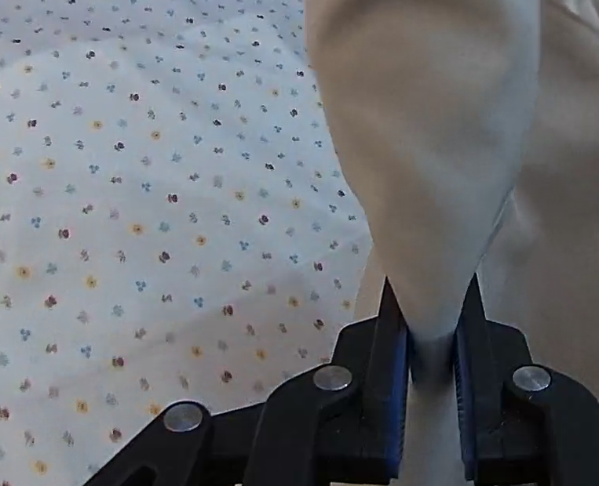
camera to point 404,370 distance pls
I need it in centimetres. Depth: 8.3 cm.
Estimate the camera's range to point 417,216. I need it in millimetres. About 86 mm from the camera.
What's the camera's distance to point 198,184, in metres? Its depth is about 0.364 m.
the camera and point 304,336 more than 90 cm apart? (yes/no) no
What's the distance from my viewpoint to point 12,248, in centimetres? Somewhere near 27.5 cm.
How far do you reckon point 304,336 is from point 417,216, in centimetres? Best guess: 26.9 cm.
